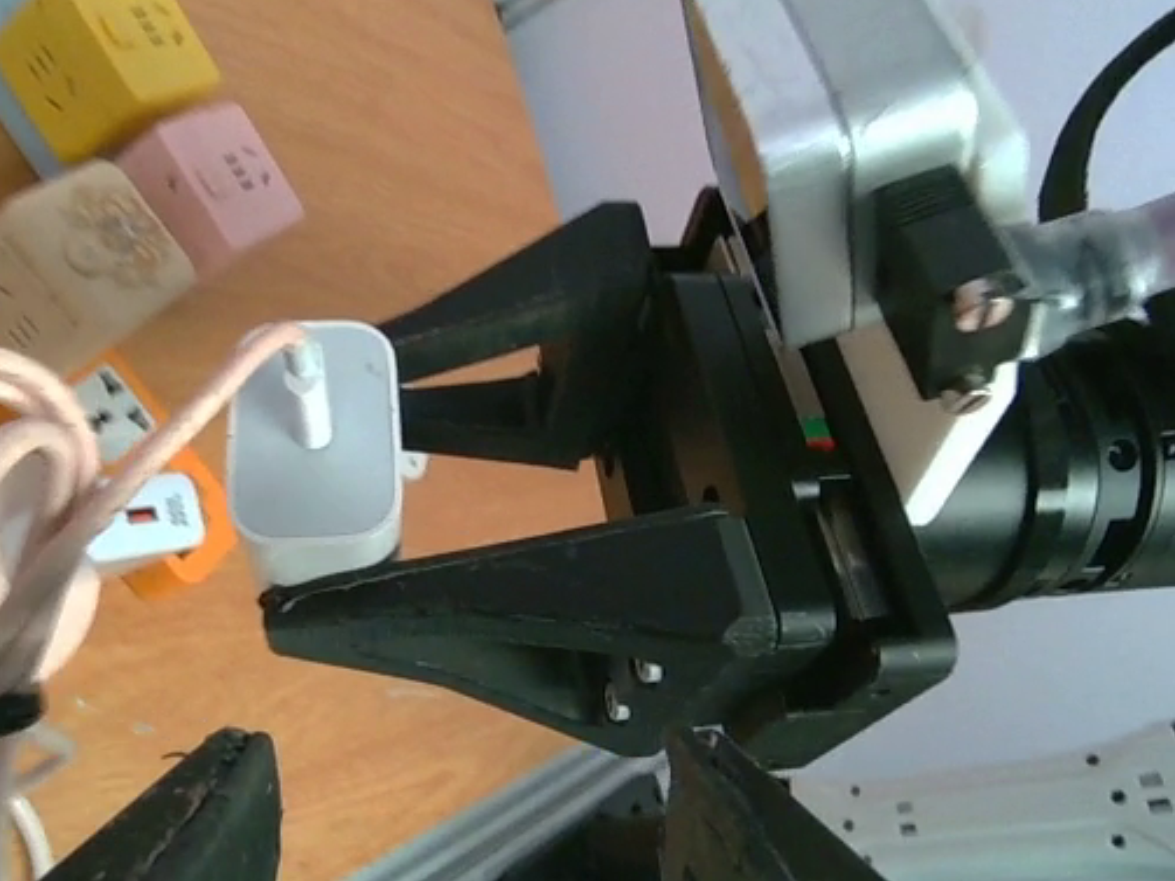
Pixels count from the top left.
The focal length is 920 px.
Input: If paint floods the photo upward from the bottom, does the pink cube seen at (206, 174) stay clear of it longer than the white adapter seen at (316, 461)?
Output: yes
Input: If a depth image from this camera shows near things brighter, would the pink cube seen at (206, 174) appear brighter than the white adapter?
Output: no
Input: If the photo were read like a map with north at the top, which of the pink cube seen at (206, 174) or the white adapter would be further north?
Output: the pink cube
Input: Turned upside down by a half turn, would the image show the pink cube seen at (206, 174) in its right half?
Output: yes
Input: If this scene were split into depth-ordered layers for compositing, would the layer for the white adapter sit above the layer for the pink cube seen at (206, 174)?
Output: yes
